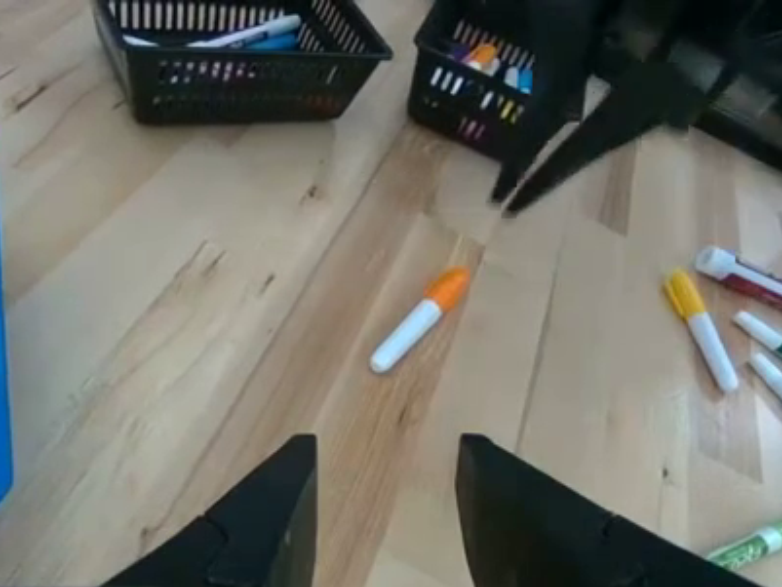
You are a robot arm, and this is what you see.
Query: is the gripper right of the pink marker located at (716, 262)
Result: Nope.
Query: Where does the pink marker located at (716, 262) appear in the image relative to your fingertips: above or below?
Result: Above.
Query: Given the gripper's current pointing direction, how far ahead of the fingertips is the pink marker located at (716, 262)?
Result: 30.7 centimeters.
